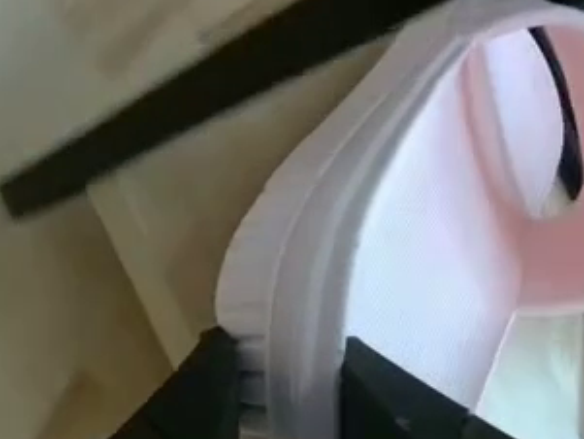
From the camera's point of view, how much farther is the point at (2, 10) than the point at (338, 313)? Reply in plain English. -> Something like 0.074 meters.
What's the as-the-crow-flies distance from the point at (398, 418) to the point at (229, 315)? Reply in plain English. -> 0.042 meters
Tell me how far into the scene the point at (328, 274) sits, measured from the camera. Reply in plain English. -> 0.105 meters.
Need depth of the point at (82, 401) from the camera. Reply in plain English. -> 0.166 meters from the camera.
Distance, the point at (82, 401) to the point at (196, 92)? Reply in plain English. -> The distance is about 0.098 meters.
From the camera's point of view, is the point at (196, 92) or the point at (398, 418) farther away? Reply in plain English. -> Probably the point at (196, 92).
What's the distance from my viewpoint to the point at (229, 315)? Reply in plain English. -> Roughly 0.110 meters from the viewpoint.
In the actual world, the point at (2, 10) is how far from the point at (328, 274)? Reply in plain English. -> Looks like 0.133 meters.
